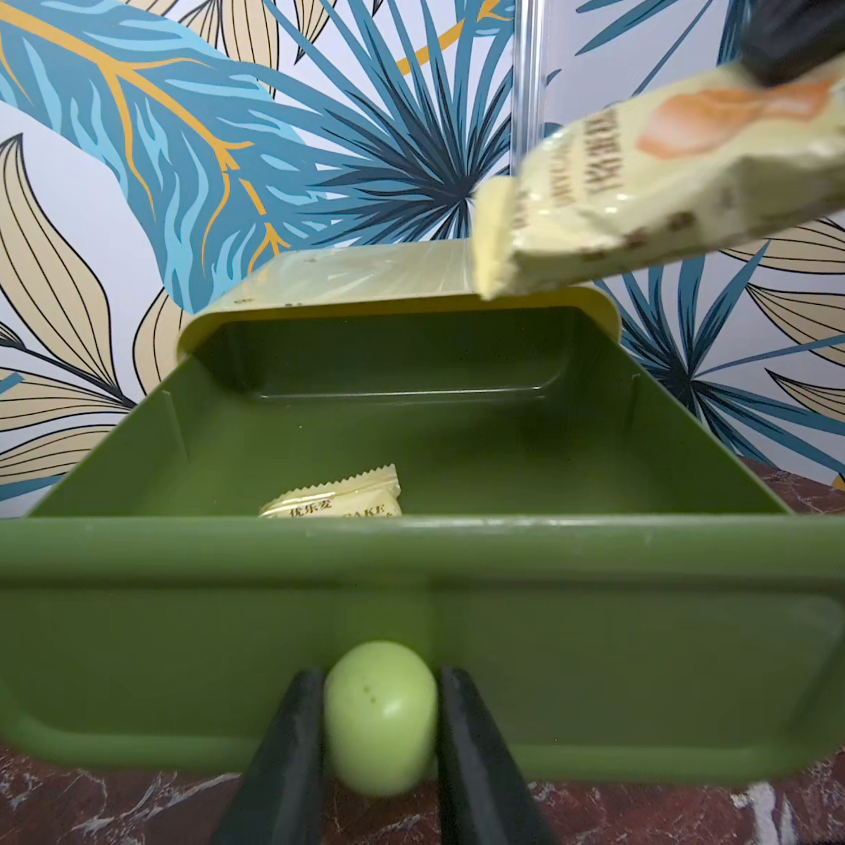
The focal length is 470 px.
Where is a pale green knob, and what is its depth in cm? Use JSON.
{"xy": [382, 684], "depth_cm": 8.3}
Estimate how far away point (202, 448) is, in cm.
22.0
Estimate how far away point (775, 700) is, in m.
0.094
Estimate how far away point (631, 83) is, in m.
0.579
